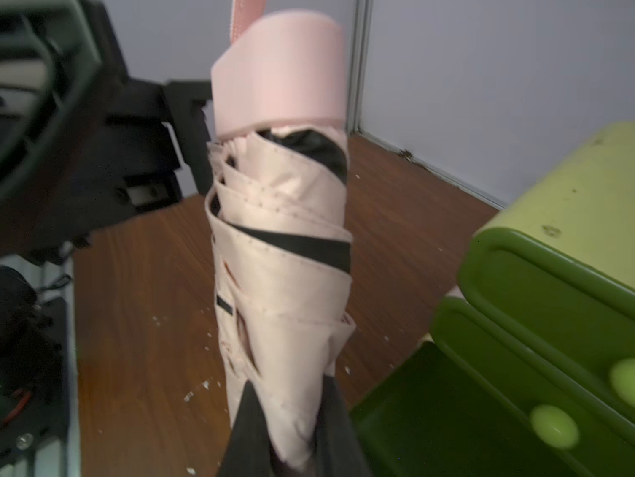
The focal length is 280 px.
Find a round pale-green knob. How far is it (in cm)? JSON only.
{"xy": [554, 426], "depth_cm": 18.7}
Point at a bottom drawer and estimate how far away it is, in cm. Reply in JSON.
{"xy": [605, 459], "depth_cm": 17.5}
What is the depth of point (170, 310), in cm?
43.2
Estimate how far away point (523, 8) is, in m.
0.415
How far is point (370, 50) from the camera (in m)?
0.673
